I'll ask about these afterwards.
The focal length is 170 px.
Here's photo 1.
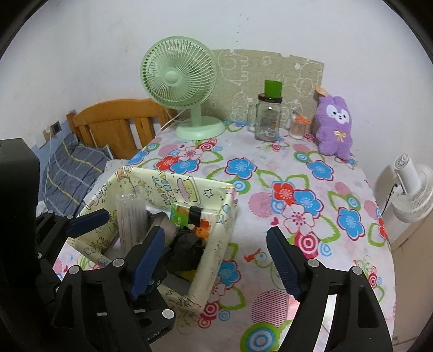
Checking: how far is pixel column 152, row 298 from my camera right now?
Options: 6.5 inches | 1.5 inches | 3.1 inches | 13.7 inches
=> 3.1 inches
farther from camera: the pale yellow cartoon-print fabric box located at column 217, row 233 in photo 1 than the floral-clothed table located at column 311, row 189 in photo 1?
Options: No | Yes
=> No
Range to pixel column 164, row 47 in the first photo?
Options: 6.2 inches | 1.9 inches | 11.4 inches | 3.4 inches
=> 11.4 inches
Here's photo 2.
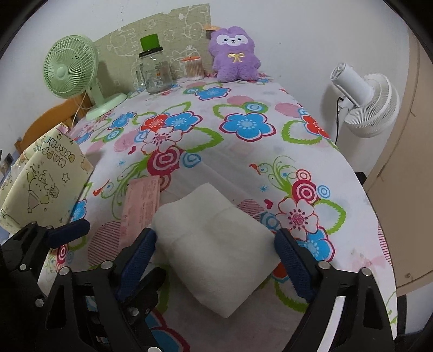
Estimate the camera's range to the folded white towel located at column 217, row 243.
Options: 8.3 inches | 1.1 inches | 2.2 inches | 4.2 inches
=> 4.2 inches
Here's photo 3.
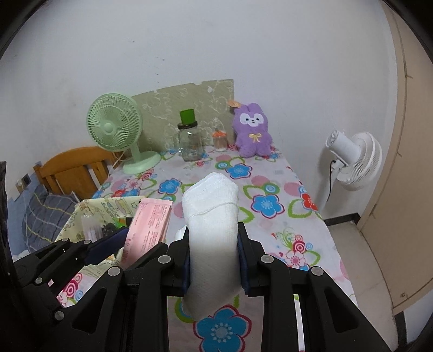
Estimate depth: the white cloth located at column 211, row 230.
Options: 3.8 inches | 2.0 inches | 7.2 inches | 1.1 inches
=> 3.8 inches
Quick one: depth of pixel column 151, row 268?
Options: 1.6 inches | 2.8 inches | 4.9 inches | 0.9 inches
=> 2.8 inches
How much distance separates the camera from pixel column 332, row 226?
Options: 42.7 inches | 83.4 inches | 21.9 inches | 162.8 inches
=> 42.7 inches
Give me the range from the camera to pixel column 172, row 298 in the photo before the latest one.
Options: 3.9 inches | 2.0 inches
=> 3.9 inches
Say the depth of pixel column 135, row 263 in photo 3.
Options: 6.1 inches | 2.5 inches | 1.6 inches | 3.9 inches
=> 3.9 inches
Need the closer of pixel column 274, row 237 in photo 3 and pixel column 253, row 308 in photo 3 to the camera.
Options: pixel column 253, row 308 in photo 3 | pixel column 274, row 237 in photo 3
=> pixel column 253, row 308 in photo 3
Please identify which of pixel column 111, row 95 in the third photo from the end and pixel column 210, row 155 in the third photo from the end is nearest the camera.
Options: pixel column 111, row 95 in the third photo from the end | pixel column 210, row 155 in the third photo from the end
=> pixel column 210, row 155 in the third photo from the end
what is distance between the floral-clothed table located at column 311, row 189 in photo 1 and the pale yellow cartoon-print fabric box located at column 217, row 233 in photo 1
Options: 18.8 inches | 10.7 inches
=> 10.7 inches
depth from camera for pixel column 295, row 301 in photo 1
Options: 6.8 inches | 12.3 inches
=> 6.8 inches
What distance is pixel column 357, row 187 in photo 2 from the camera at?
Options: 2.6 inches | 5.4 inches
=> 5.4 inches
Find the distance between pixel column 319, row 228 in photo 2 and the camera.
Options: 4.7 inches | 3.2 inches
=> 4.7 inches
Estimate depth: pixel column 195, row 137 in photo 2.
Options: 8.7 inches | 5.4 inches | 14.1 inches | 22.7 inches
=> 8.7 inches
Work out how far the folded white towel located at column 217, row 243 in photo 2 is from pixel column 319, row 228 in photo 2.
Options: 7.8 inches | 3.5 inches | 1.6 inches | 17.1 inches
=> 3.5 inches
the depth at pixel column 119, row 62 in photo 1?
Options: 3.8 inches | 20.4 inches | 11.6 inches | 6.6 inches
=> 20.4 inches
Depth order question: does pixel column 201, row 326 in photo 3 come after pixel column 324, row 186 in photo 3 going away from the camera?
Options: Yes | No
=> No
